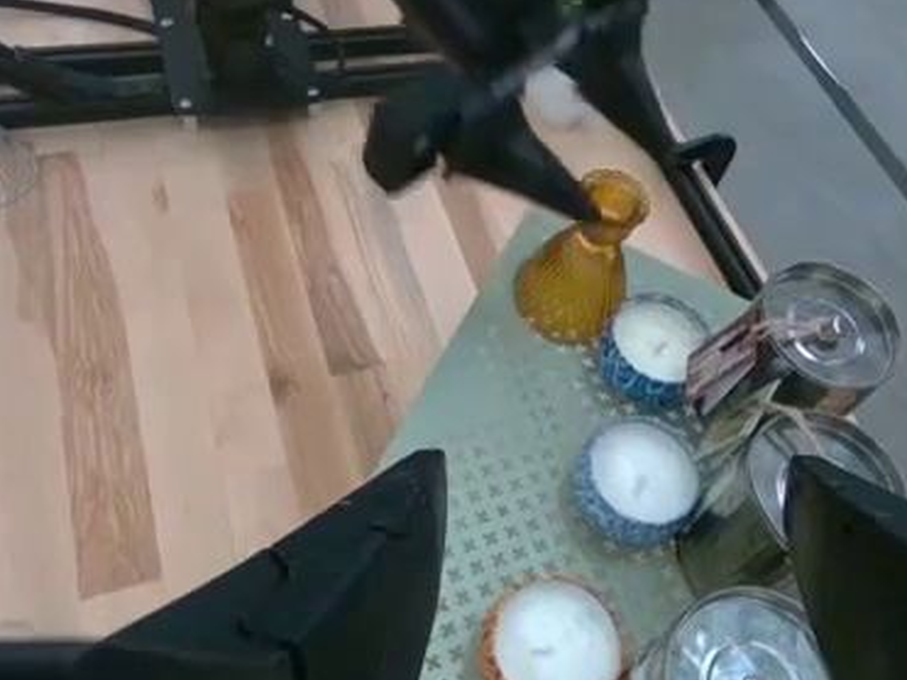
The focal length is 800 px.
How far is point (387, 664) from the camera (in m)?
0.08
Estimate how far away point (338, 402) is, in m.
0.57
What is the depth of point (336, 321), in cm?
60.9
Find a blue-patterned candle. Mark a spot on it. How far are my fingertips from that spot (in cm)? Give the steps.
Where the fingertips would meet: at (620, 486), depth ~ 10.9 cm
Blue-patterned candle: at (636, 478), depth ~ 38.7 cm
Forward = object depth - fingertip depth = 38.7 - 10.9 = 27.8 cm
Right of the fingertips ~ 3.5 cm
Down from the fingertips ~ 4.4 cm
Straight-line distance = sqrt(forward**2 + right**2 + down**2) = sqrt(27.8**2 + 3.5**2 + 4.4**2) = 28.4 cm
